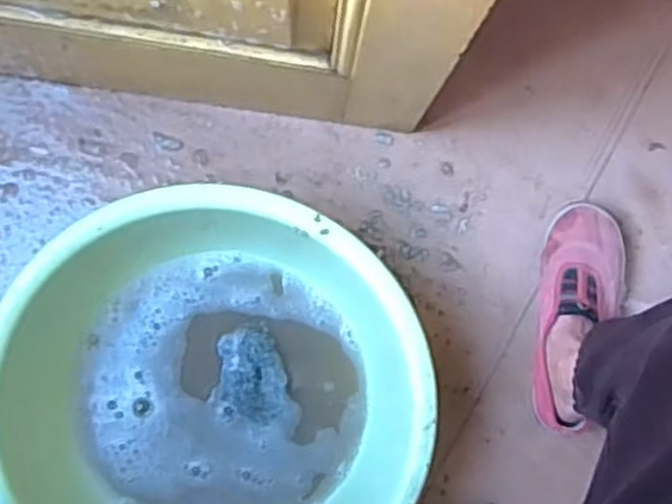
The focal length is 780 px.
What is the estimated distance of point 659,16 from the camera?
80.7 cm

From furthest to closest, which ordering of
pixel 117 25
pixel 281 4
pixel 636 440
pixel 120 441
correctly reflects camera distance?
pixel 120 441
pixel 117 25
pixel 281 4
pixel 636 440

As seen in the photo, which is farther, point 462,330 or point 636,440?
point 462,330

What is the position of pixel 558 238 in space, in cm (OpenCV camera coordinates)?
(22.2, -1.2, 76.3)

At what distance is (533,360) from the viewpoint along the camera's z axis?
78.1cm

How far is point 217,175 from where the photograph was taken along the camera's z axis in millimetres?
786

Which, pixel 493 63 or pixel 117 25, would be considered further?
pixel 493 63

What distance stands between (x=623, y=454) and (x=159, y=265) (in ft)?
1.537

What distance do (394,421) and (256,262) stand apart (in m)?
0.200

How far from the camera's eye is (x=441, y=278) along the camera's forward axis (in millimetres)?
787

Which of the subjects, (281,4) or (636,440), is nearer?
(636,440)

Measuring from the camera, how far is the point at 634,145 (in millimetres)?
806

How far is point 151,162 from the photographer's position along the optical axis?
2.557ft

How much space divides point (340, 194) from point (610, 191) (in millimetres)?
282

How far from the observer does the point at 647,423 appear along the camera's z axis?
435 millimetres

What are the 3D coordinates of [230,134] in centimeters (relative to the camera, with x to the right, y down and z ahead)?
(-9.7, -11.1, 78.9)

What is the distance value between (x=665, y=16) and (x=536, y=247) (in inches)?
10.75

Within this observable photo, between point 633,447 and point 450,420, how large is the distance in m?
0.348

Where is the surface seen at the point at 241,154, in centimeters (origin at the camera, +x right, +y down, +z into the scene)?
(-8.8, -9.2, 78.9)

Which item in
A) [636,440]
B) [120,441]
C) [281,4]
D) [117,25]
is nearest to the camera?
[636,440]

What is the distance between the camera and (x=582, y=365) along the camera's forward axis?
64.5 centimetres

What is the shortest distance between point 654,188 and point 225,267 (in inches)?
17.61

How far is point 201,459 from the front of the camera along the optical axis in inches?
29.11
